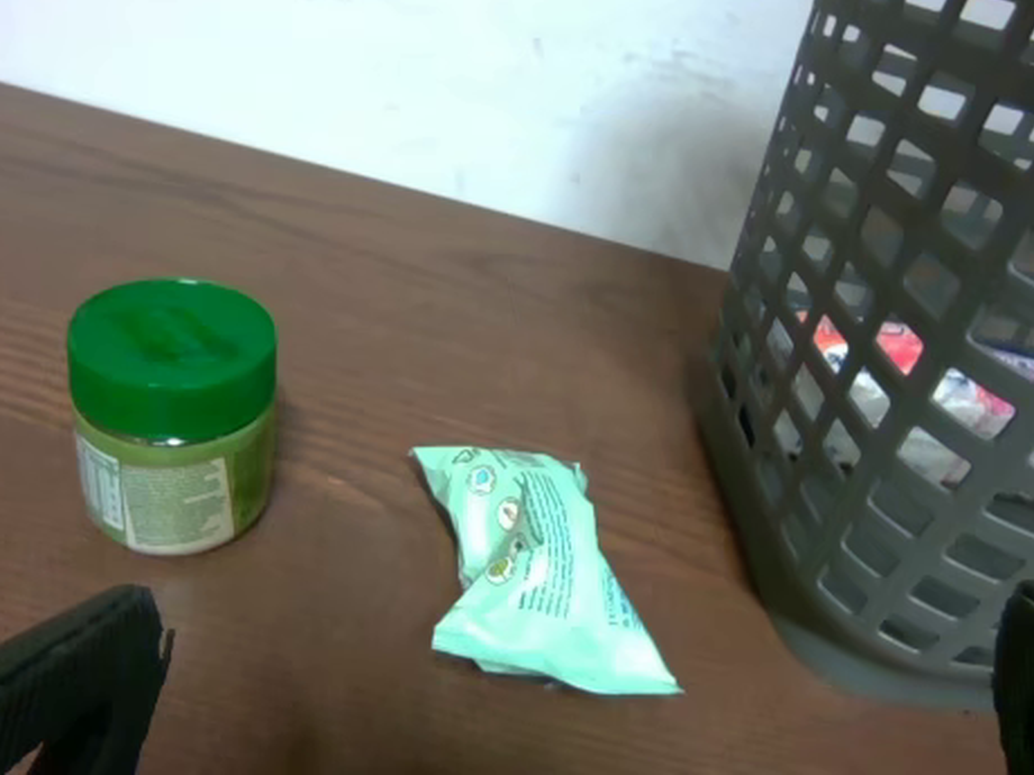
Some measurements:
1. Relative to the mint green packet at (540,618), which way is the green-lidded jar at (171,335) in the photo: right or left?
left
2. Ignoring left and right, is the mint green packet up or down from the green-lidded jar in the picture?
down
